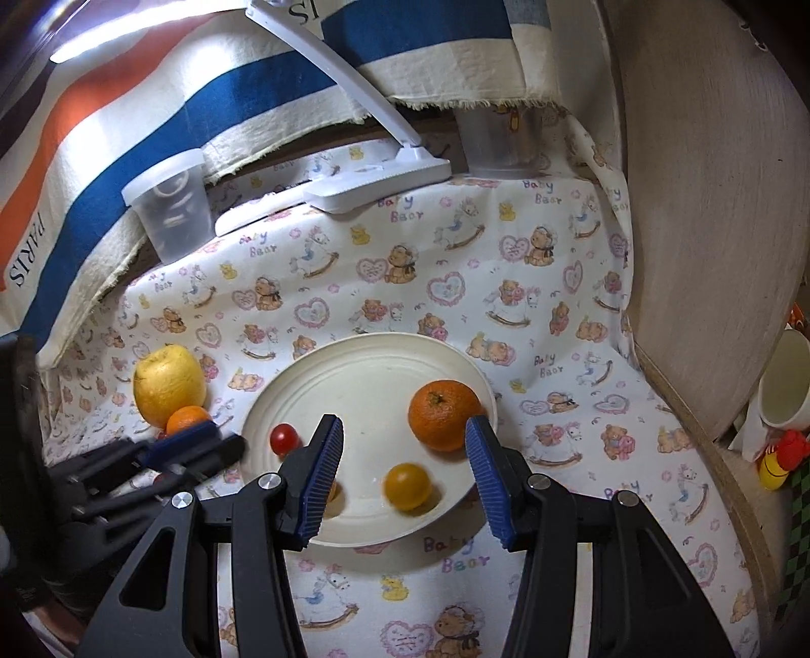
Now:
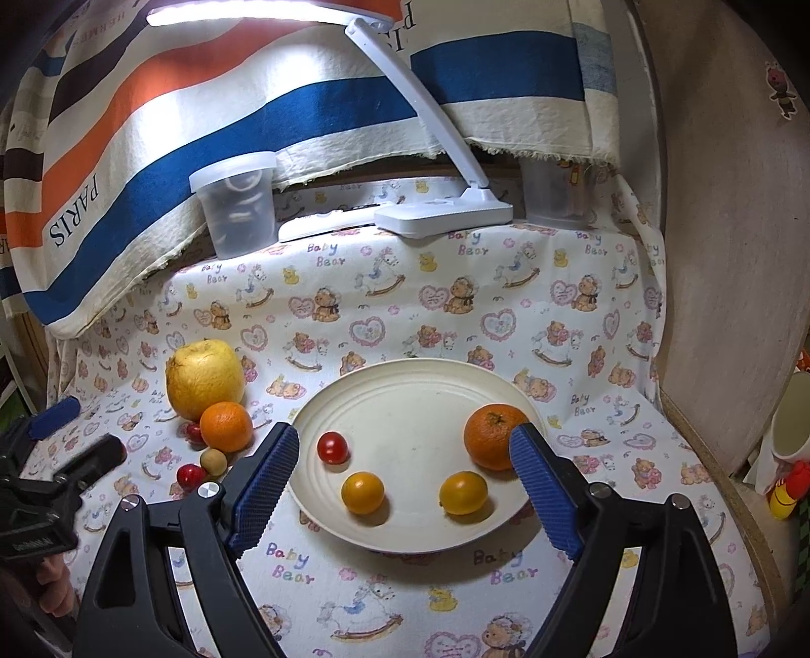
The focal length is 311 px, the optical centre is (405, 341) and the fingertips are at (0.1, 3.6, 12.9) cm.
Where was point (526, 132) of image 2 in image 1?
[448, 81]
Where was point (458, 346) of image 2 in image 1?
[407, 316]
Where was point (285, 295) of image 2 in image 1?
[227, 291]
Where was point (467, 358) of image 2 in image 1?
[417, 327]
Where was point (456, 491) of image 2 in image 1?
[398, 484]
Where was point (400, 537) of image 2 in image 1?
[352, 528]
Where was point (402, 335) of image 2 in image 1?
[347, 312]
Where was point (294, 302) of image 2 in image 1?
[237, 295]
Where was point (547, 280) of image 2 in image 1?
[494, 236]
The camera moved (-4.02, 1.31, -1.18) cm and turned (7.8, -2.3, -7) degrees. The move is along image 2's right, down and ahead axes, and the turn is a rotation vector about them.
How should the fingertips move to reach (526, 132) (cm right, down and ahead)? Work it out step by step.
Match in image 1: (448, 81)
Lens distortion: too large to triangulate
Estimated depth ≈ 20.0 cm
Right of the camera ≈ 10.0 cm
Down from the camera ≈ -17.2 cm
Offset = (right, down, depth) − fingertips = (10.0, -17.2, 20.0) − (0.1, 3.6, 12.9) = (9.9, -20.8, 7.1) cm
If I closed now, would that point be between the fingertips? no
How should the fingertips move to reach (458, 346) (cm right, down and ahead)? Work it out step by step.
Match in image 1: (407, 316)
Lens distortion: small
Corrected for the turn = (407, 316) rotated by (-7.8, 2.3, 7) degrees = (420, 359)
Shift in x = 420 − 458 = -38 px
Pixels from centre = 420 − 405 = 15 px
Depth = (focal length × move right − pixels from centre × move ahead) / shift = (311 × (-4.02) − 15 × (-1.18)) / (-38) = (-1250.22 − (-17.7)) / (-38) = -1232.52 / (-38) = 32.4 cm
Right of the camera = (x − centre x) × depth / focal length = (458 − 405) × 32.4 / 311 = 5.5 cm
Down from the camera = (y − centre y) × depth / focal length = (346 − 341) × 32.4 / 311 = 0.5 cm
Offset = (right, down, depth) − fingertips = (5.5, 0.5, 32.4) − (0.1, 3.6, 12.9) = (5.4, -3.1, 19.5) cm
If I closed now, would that point be between the fingertips? no
